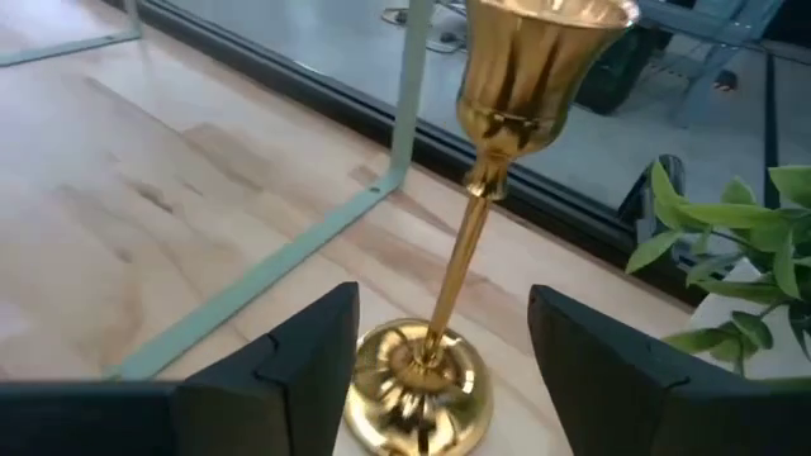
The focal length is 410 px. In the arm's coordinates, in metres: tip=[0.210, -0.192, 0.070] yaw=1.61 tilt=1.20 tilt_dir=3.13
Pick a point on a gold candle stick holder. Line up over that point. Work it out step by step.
Gold candle stick holder: pixel (418, 412)
Going straight down, the gripper lands at: (409, 427)
Offset right in the picture ≈ 0.004 m
Offset up in the picture ≈ 0.006 m
Picture right, in the arm's axes = (cos(yaw), sin(yaw)) = (cos(1.61), sin(1.61)) = (-0.039, 0.999)
Picture up, in the arm's axes = (-sin(yaw), cos(yaw)) = (-0.999, -0.039)
Move = offset right × picture right + offset up × picture up = 0.004 × (-0.039, 0.999) + 0.006 × (-0.999, -0.039) = (-0.006, 0.004) m
Target = tip + move = (0.210, -0.192) + (-0.006, 0.004) = (0.204, -0.188) m
Distance to move = √((-0.006)² + 0.004²) = 0.007 m
Lined up before the move (within 0.02 m)? 0.007 < 0.02, so yes
